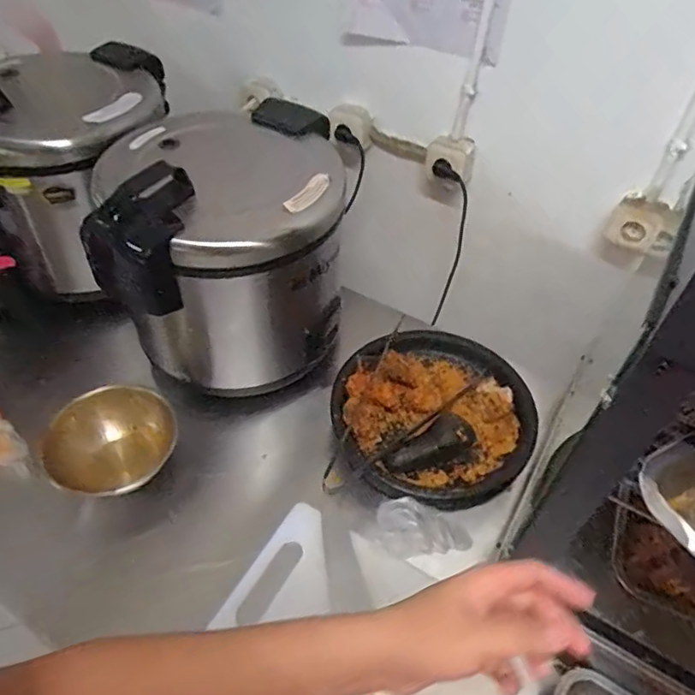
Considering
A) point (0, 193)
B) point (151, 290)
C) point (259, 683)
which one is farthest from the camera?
point (0, 193)

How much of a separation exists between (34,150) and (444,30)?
0.785 metres

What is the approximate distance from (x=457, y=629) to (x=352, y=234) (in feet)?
3.228

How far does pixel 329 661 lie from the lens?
378mm

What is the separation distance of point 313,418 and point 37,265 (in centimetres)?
57.7

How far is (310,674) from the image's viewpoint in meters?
0.380

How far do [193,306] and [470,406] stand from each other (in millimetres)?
473

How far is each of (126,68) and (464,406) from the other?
0.918m

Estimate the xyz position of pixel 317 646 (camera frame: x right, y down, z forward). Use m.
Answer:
(-0.020, 0.206, 0.382)

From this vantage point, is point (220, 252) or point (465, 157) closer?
point (220, 252)

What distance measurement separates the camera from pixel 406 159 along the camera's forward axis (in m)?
1.141

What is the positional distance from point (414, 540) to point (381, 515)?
58mm

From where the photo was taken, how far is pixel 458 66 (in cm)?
120.9

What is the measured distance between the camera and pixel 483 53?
0.951 metres

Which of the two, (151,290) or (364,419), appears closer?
(151,290)

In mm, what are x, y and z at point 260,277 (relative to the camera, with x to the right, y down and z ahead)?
(-121, -97, 776)

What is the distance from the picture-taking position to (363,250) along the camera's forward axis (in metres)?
1.258

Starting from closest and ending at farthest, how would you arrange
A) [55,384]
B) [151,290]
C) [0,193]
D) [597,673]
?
[597,673] < [151,290] < [0,193] < [55,384]

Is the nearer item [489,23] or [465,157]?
[489,23]

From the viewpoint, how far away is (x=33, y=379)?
113.5 cm

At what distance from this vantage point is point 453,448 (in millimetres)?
851

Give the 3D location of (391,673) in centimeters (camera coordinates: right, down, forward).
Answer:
(3.0, 22.1, 37.6)

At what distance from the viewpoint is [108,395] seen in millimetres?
878
